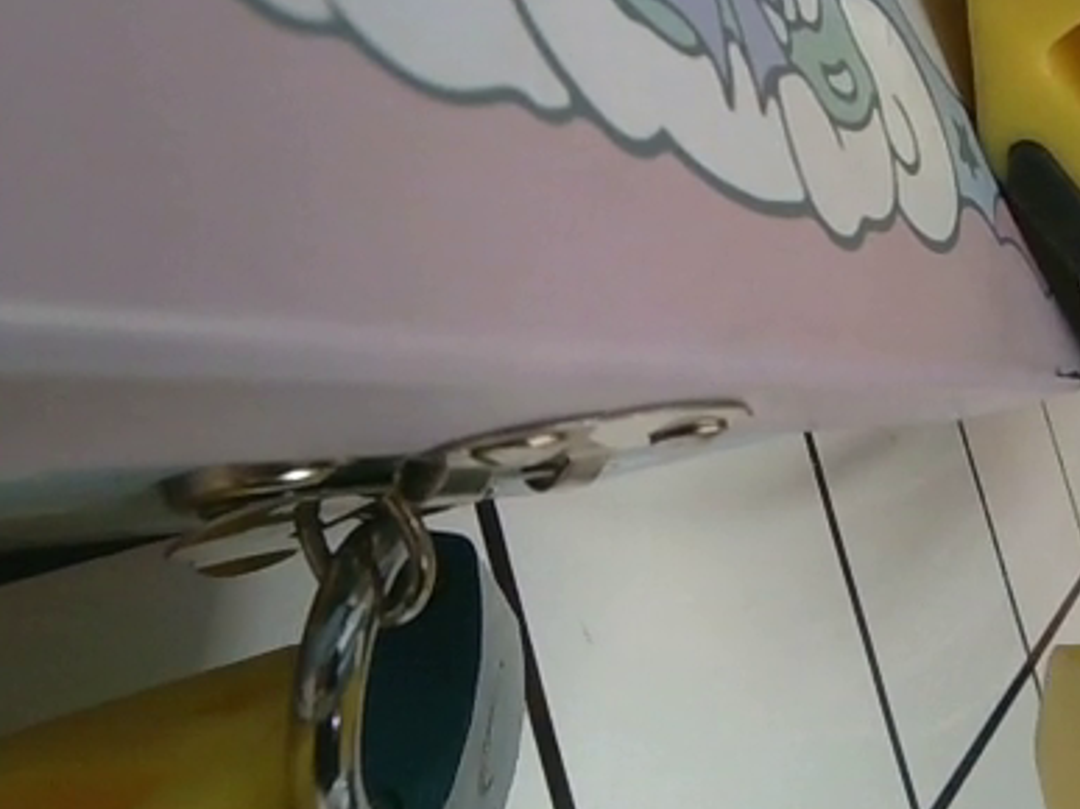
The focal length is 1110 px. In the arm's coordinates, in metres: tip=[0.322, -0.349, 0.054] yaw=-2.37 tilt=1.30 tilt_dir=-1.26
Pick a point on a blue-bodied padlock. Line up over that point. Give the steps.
Blue-bodied padlock: pixel (406, 690)
Going straight down, the gripper lands at: (339, 751)
Offset right in the image ~ -0.021 m (as if seen from straight overhead; perspective puts the point's pixel right of the landing spot)
Offset up in the image ~ -0.003 m
Image right, in the arm's axes = (cos(yaw), sin(yaw)) = (cos(-2.37), sin(-2.37)) = (-0.717, -0.697)
Image up, in the arm's axes = (-sin(yaw), cos(yaw)) = (0.697, -0.717)
Move = offset right * image right + offset up * image up = -0.021 * (-0.717, -0.697) + (-0.003) * (0.697, -0.717) = (0.013, 0.017) m
Target = tip + move = (0.322, -0.349) + (0.013, 0.017) = (0.335, -0.332) m
Length of the move = sqrt(0.013**2 + 0.017**2) = 0.021 m
Lined up to begin with (within 0.02 m)? 0.021 >= 0.02, so no
